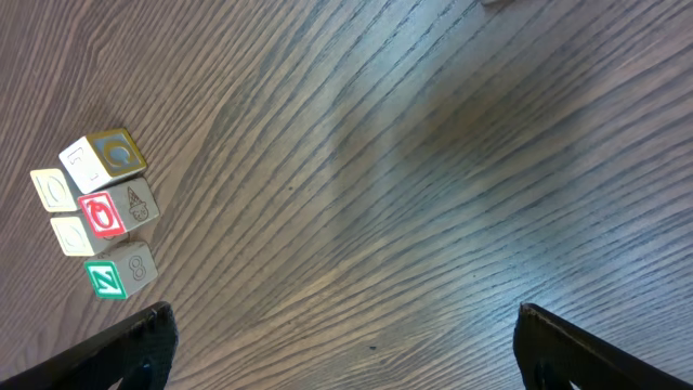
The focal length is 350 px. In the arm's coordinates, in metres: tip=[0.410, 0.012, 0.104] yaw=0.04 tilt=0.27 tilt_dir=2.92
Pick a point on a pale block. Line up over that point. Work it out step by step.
Pale block: at (121, 269)
Where the gripper would land: (396, 189)
Error right in the image ≈ -0.190 m
Error up in the image ≈ -0.072 m
Image right, in the arm's axes = (cos(yaw), sin(yaw)) = (cos(0.04), sin(0.04)) = (0.999, 0.040)
Image up, in the arm's axes = (-sin(yaw), cos(yaw)) = (-0.040, 0.999)
Move = error right × image right + error up × image up = -0.190 × (0.999, 0.040) + (-0.072) × (-0.040, 0.999) = (-0.187, -0.080) m
Goal = tip + move = (0.410, 0.012) + (-0.187, -0.080) = (0.223, -0.068) m
Distance to move = √((-0.187)² + (-0.080)²) = 0.203 m
Lined up to begin with (within 0.02 m)? 0.203 ≥ 0.02, so no
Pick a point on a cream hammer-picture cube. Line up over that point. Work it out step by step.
Cream hammer-picture cube: at (102, 158)
Where the gripper would land: (396, 189)
Error right in the image ≈ -0.177 m
Error up in the image ≈ 0.011 m
Image right, in the arm's axes = (cos(yaw), sin(yaw)) = (cos(0.04), sin(0.04)) = (0.999, 0.040)
Image up, in the arm's axes = (-sin(yaw), cos(yaw)) = (-0.040, 0.999)
Move = error right × image right + error up × image up = -0.177 × (0.999, 0.040) + 0.011 × (-0.040, 0.999) = (-0.177, 0.004) m
Goal = tip + move = (0.410, 0.012) + (-0.177, 0.004) = (0.233, 0.016) m
Distance to move = √((-0.177)² + 0.004²) = 0.177 m
Lined up to begin with (within 0.02 m)? 0.177 ≥ 0.02, so no
